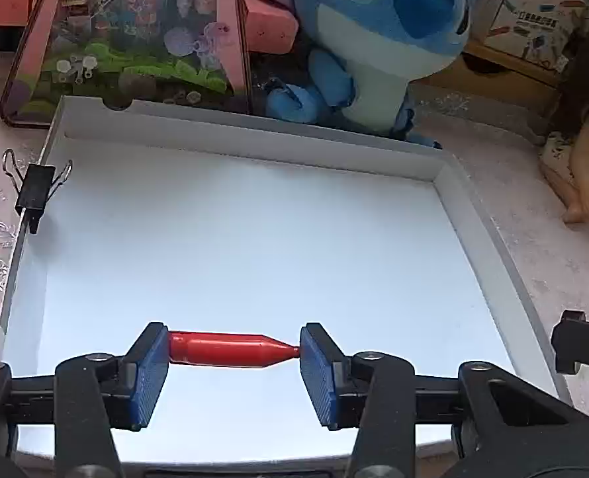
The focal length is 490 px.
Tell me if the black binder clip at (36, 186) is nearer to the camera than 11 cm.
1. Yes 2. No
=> 2
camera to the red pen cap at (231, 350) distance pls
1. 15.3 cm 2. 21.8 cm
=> 1
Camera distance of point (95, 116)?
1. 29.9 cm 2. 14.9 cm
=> 1
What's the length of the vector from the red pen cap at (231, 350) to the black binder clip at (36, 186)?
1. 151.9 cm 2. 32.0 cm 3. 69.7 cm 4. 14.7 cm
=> 4
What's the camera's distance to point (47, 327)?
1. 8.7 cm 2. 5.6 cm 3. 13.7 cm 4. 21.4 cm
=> 4
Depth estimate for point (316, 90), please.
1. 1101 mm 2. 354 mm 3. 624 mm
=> 2
